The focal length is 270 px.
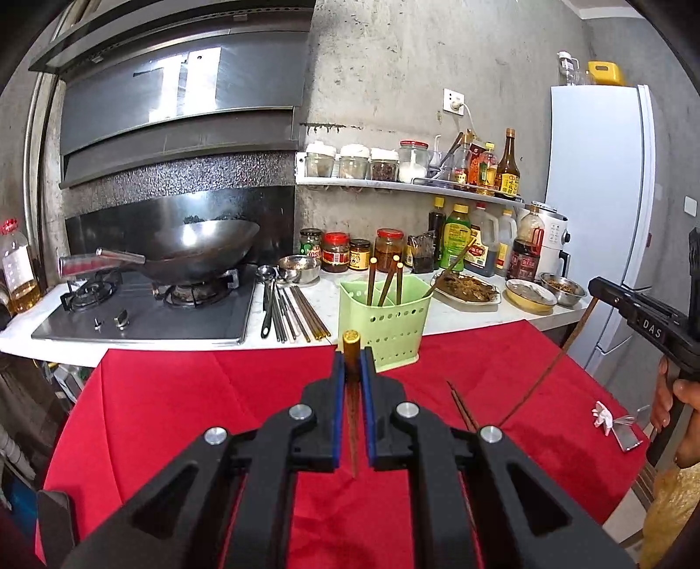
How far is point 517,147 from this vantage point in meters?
0.84

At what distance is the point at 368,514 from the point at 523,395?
33.9 centimetres

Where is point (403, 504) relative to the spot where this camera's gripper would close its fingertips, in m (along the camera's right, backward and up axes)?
(0.061, -0.102, -0.201)

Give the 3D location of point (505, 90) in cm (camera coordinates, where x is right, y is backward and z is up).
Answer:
(63.5, -72.0, 83.1)

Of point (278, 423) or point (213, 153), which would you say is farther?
point (213, 153)

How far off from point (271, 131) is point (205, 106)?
0.732 feet

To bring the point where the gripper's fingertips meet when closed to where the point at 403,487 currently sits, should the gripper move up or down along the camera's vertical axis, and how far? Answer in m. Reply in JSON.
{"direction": "down", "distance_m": 0.191}

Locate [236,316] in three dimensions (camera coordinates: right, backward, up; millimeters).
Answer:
(-247, -559, -46)

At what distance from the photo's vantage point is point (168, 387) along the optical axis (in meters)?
0.35

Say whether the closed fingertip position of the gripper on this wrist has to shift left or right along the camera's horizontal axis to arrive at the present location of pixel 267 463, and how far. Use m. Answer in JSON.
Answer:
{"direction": "left", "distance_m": 0.020}

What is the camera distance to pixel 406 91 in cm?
69.3

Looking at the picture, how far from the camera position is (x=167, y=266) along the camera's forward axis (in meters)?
0.45

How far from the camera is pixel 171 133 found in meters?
0.57

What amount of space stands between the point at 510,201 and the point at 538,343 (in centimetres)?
53.9

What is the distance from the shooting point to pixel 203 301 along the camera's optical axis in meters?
0.59

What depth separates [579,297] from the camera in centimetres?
69.9

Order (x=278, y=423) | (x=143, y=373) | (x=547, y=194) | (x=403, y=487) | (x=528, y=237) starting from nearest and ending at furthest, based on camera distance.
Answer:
1. (x=278, y=423)
2. (x=403, y=487)
3. (x=143, y=373)
4. (x=528, y=237)
5. (x=547, y=194)

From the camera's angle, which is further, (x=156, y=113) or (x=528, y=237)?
(x=528, y=237)

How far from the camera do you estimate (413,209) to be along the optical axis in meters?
0.89

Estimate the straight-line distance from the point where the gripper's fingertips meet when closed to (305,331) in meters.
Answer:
0.42

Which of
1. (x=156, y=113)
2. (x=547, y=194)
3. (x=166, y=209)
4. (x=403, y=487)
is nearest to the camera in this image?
(x=403, y=487)

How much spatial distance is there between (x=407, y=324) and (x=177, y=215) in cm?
76.8

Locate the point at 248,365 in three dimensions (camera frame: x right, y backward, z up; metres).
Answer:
(-0.172, -0.431, -0.120)

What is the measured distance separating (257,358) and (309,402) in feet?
1.31

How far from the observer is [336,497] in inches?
9.49

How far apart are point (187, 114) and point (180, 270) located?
48.6 cm

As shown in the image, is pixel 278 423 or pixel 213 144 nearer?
pixel 278 423
